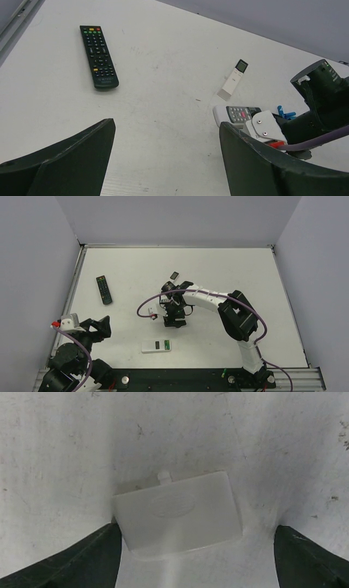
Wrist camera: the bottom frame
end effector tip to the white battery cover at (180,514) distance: 1.2 centimeters.
